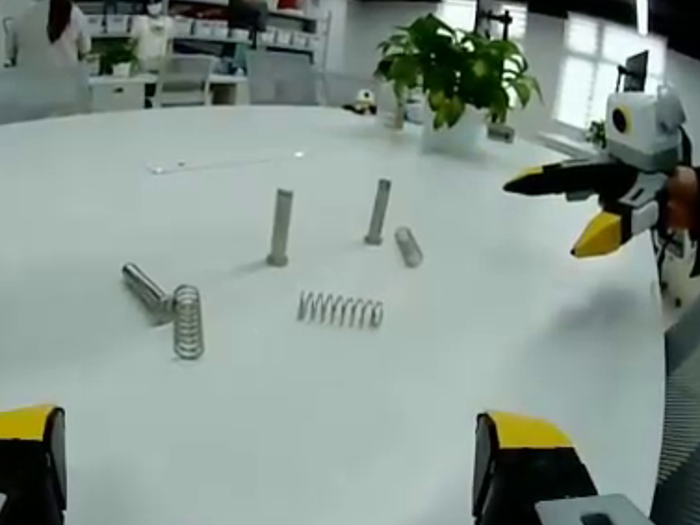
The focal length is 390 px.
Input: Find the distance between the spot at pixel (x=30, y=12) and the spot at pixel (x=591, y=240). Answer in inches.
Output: Roughly 101.6 in.
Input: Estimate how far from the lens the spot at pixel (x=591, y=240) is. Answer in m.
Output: Its depth is about 0.260 m.
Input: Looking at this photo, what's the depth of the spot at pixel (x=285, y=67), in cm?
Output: Close to 217.2 cm.
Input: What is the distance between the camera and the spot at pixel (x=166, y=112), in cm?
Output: Somewhere near 91.5 cm.
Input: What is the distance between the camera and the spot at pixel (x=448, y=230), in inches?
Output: Looks like 16.7 in.
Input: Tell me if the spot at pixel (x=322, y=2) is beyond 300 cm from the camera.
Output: yes
